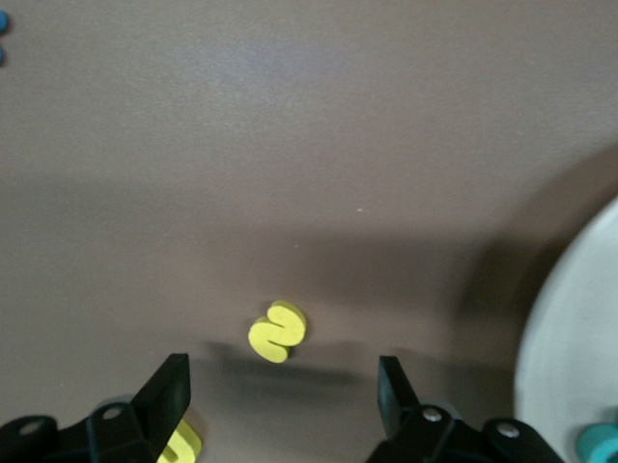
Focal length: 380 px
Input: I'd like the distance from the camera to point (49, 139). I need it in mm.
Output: About 162 mm
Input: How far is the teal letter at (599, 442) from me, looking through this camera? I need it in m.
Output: About 0.153 m
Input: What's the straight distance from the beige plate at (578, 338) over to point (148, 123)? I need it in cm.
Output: About 19.8 cm
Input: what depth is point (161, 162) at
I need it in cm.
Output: About 16.0 cm
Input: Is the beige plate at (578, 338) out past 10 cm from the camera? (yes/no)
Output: Yes
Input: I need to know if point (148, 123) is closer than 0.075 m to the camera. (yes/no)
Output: No
